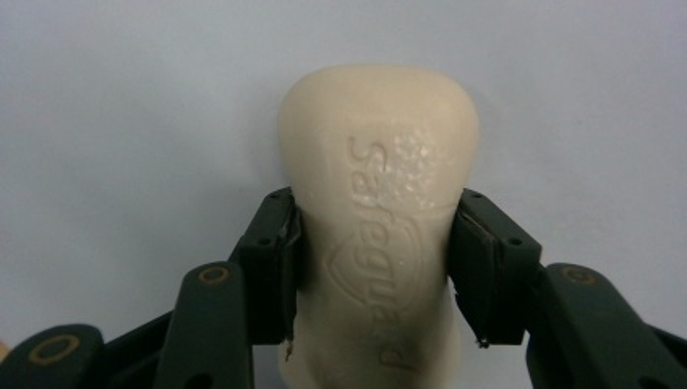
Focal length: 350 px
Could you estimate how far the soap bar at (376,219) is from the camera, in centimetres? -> 7.6 centimetres
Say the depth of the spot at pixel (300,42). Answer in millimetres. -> 116 millimetres
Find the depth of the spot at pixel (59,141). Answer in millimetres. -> 114 millimetres
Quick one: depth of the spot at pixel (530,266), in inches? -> 2.7 inches
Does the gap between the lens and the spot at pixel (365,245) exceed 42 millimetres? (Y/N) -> Y
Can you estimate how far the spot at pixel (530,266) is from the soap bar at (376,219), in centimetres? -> 3.2 centimetres
